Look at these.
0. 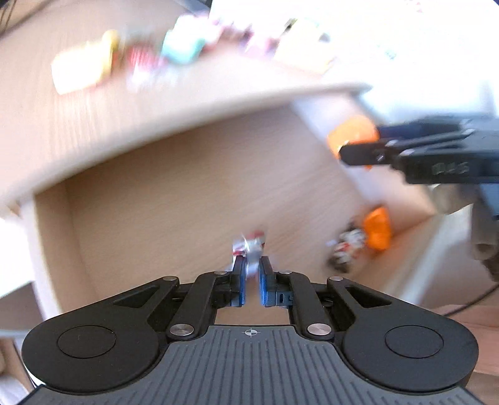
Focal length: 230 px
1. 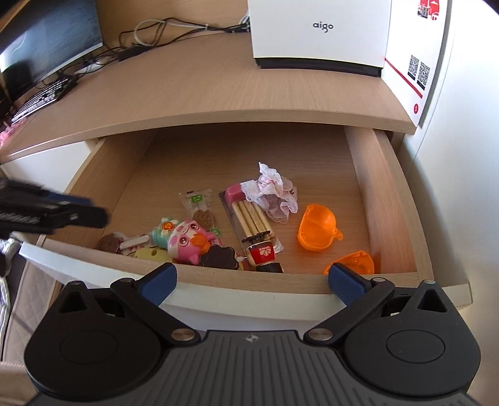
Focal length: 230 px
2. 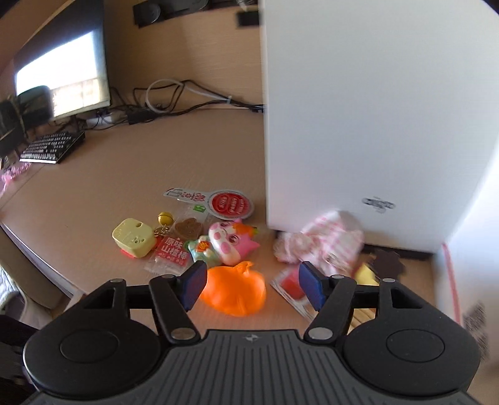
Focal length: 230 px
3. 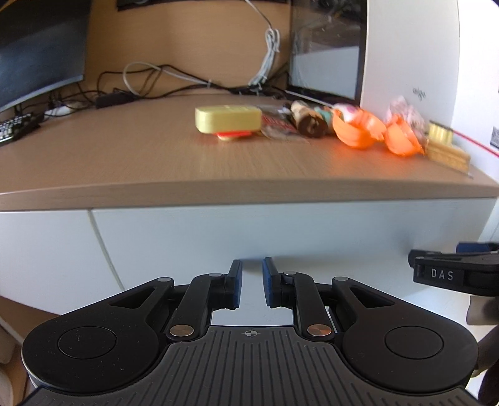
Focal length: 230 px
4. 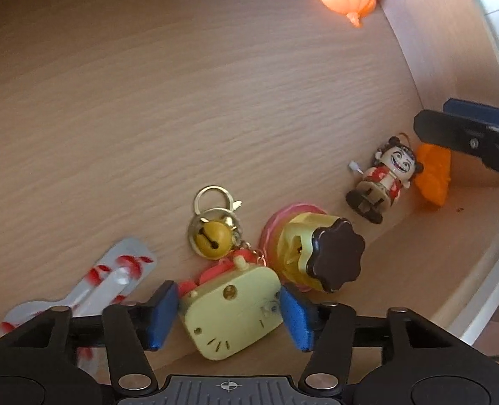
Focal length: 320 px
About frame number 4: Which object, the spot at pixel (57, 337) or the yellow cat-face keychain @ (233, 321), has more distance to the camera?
the yellow cat-face keychain @ (233, 321)
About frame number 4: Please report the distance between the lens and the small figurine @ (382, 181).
roughly 19.5 cm
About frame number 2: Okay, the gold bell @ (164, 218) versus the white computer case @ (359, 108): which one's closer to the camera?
the white computer case
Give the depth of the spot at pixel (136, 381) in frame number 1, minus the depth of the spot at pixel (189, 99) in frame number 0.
-13.6 cm
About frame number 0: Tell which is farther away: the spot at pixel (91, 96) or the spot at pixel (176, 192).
the spot at pixel (176, 192)
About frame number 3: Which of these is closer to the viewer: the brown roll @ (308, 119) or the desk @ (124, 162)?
the desk
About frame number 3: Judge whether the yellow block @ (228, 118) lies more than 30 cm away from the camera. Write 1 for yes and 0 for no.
0
